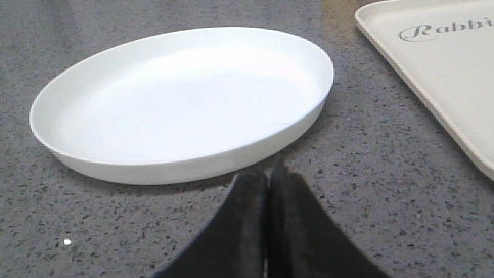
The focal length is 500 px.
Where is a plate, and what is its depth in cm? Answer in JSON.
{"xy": [183, 102], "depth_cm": 33.6}
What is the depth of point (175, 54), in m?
0.397
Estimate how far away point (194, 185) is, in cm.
25.1
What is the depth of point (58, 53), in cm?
45.1
